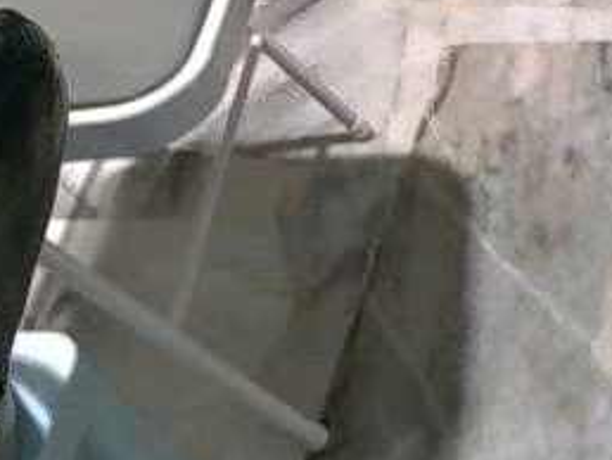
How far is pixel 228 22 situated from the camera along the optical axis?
2.452ft

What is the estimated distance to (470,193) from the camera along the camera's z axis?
114.1 cm

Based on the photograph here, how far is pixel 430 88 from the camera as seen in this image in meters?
1.271

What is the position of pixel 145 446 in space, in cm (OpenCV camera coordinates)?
(-13.3, 17.7, 82.8)

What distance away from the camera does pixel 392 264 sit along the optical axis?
110.0cm

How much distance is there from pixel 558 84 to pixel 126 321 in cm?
66.9

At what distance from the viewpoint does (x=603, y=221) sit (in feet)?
3.509

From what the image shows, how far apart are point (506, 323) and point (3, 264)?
966mm

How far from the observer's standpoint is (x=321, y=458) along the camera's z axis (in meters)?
0.969

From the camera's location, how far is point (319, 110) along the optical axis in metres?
1.292

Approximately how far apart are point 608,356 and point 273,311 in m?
0.355

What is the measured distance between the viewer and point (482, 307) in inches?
40.80

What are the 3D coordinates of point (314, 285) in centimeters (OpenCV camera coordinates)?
(0.9, 6.0, 110.5)

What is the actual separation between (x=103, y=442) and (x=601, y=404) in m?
0.467

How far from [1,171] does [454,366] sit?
94.4 centimetres

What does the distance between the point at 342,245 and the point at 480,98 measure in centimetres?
28.3

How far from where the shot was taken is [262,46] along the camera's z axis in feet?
3.712

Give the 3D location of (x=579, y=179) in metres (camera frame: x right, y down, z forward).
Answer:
(0.316, -0.060, 1.117)
